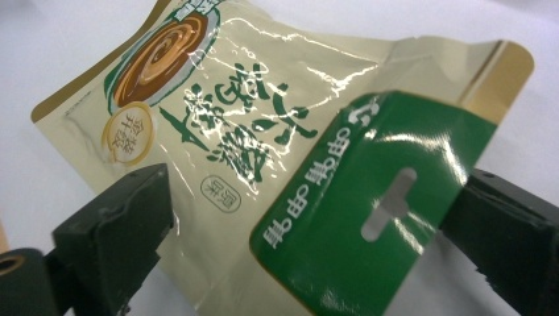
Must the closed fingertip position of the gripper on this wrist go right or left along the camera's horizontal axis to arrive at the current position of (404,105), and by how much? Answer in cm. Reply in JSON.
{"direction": "right", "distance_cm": 3.2}

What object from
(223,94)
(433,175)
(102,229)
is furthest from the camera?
(223,94)

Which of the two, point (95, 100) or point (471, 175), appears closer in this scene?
point (471, 175)

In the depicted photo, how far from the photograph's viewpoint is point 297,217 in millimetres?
92

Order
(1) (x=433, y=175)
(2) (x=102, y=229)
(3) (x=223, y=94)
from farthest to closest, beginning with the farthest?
(3) (x=223, y=94), (1) (x=433, y=175), (2) (x=102, y=229)

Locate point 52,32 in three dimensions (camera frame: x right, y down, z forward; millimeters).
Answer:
(-146, -81, 183)

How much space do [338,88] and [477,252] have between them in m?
0.076

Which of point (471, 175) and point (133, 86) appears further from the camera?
point (133, 86)

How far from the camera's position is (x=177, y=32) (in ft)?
0.446

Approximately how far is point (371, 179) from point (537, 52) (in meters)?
0.106

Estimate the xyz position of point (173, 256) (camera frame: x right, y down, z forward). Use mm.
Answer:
(-41, 39, 112)

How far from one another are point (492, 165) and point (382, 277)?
69 millimetres

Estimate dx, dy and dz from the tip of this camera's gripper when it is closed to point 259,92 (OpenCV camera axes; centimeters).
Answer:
(-1.7, -3.4, 1.1)

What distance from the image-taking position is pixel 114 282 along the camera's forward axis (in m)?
0.063

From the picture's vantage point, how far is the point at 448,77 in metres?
0.092

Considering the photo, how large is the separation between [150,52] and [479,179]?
141 millimetres

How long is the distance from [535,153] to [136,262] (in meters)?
0.139

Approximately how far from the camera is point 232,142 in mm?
116

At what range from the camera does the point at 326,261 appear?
81mm

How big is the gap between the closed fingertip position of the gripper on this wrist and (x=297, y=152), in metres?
0.009

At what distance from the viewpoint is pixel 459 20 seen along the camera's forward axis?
5.43 inches

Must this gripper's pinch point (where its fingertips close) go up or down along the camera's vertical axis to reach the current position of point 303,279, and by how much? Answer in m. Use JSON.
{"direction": "down", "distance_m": 0.029}

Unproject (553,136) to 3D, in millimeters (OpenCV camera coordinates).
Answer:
(104, -8, 108)

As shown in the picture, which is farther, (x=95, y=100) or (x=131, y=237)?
(x=95, y=100)

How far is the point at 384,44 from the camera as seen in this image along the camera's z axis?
0.128 m

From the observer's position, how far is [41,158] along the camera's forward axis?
0.459 ft

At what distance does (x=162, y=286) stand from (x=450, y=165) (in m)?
0.107
